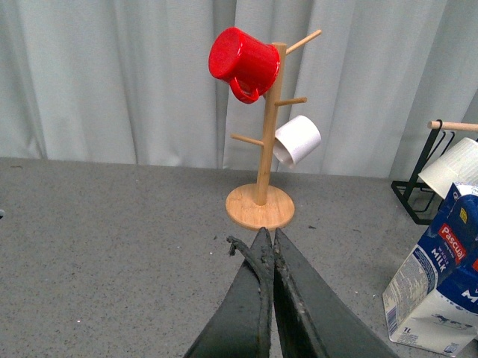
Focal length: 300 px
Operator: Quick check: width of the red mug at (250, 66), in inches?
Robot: Best guess: 4 inches.
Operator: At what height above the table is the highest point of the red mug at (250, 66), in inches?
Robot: Its top is 12 inches up.
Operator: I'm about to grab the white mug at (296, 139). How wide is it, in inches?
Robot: Just about 4 inches.
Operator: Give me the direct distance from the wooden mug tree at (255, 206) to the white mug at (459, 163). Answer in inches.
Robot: Roughly 14 inches.
